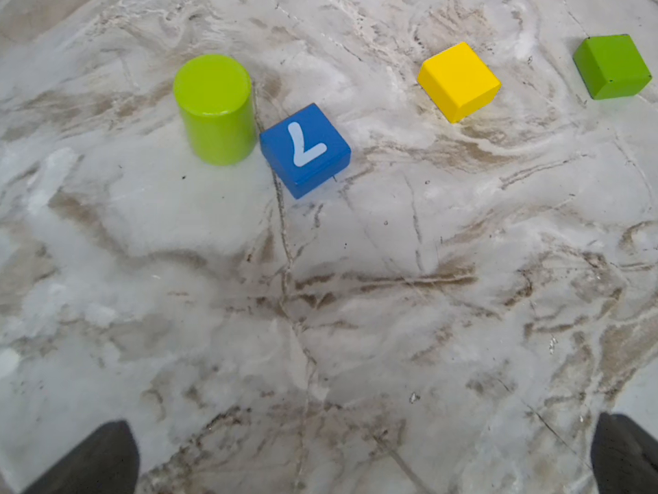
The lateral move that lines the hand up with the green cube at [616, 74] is 136 millimeters right.
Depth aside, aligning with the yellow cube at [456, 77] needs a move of 47 millimeters right and 29 millimeters up.
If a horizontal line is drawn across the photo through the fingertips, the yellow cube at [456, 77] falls above it.
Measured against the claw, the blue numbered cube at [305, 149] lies left.
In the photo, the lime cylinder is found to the left of the gripper.
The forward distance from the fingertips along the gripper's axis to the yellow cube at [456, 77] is 170 millimeters.
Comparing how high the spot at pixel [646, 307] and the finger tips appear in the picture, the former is higher.
